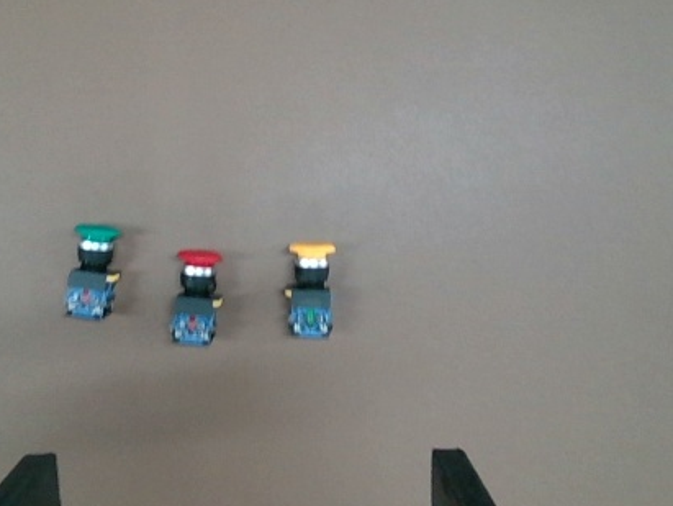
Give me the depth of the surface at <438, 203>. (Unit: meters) 0.549
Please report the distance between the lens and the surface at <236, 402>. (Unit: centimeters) 55.2
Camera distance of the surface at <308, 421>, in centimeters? 55.5
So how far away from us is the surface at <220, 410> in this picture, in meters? 0.552
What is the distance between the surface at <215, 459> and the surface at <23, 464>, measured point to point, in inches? 17.3
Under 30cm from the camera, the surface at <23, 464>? yep
